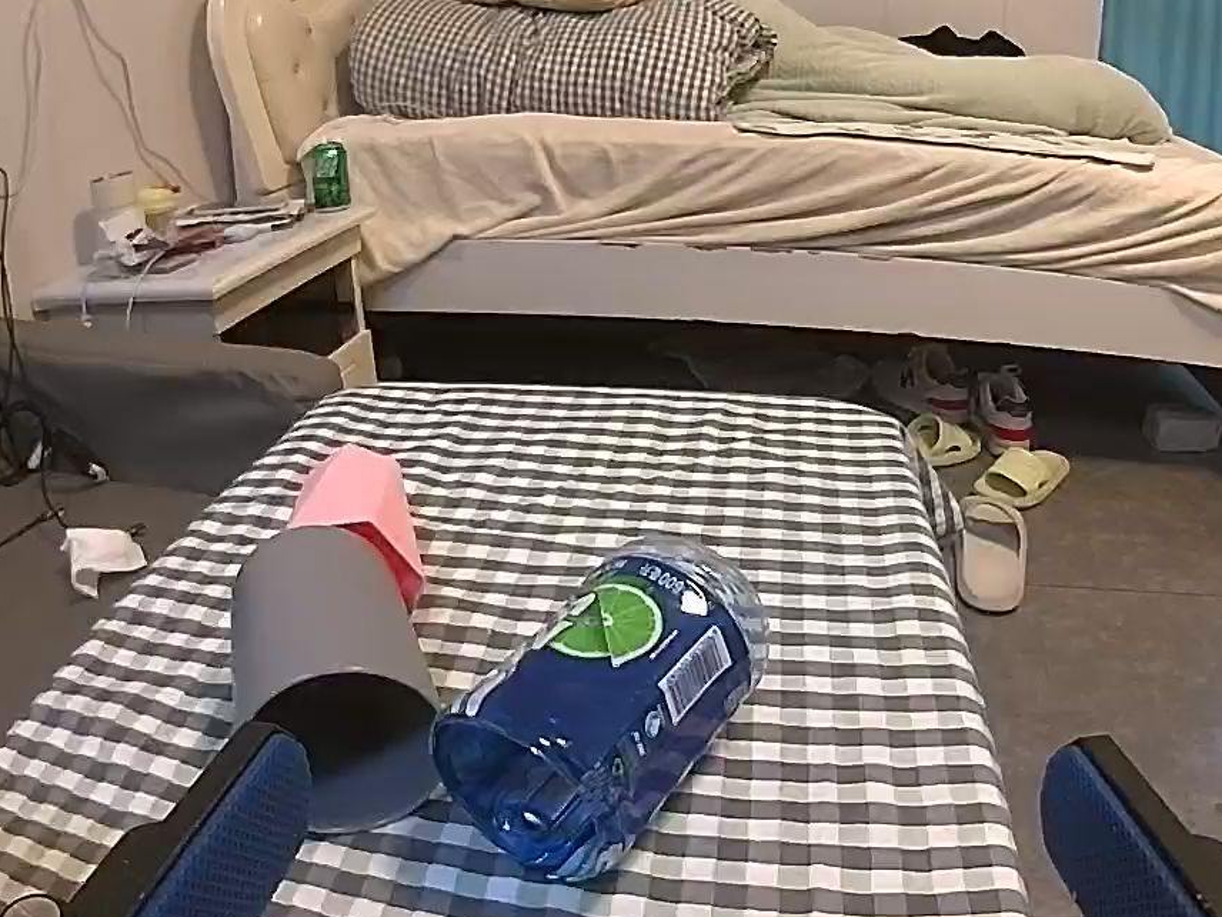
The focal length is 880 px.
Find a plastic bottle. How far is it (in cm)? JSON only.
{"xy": [581, 734], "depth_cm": 23.6}
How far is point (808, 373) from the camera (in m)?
1.870
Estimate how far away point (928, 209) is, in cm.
138.7
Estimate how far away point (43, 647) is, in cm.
62.2
